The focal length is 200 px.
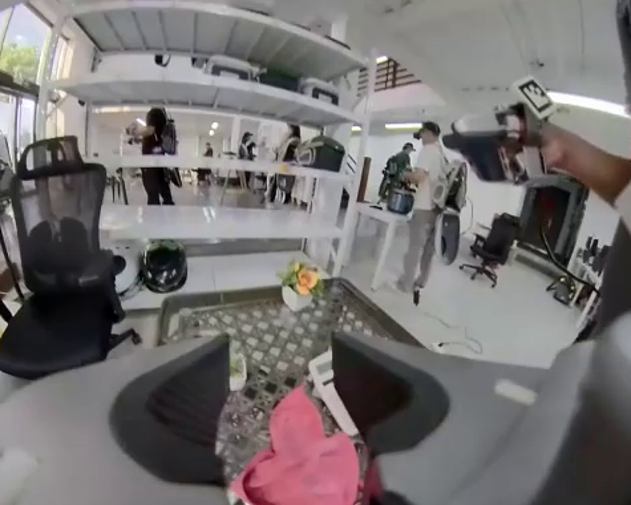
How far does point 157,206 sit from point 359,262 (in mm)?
2381

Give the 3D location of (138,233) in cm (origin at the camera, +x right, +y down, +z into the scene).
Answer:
(-94.5, -9.3, 82.2)

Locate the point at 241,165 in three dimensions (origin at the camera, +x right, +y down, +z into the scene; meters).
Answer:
(-0.396, -0.476, 0.973)

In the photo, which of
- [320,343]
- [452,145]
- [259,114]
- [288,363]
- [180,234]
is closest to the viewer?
[452,145]

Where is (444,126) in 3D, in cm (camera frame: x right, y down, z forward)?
(317.4, -288.9, 393.6)

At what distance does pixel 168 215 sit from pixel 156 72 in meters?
0.878

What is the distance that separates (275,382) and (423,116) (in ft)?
18.392

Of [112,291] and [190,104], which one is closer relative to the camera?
[112,291]

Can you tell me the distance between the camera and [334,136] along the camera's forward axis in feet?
5.166

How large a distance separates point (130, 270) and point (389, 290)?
2.338m

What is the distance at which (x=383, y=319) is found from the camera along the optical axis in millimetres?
590

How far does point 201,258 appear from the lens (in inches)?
61.64

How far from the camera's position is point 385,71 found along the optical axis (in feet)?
12.019

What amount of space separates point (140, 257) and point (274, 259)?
113.7 centimetres

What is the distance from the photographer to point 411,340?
0.515 meters

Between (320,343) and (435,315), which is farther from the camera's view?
(435,315)

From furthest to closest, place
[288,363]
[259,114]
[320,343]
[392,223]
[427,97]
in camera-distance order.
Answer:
[427,97]
[392,223]
[259,114]
[320,343]
[288,363]

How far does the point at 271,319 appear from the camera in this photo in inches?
20.50

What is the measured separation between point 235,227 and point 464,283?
306.7 cm

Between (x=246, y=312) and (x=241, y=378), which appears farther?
(x=246, y=312)

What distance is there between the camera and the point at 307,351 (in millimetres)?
446

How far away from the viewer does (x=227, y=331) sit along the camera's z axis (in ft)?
1.451

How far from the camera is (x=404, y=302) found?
2.004 metres
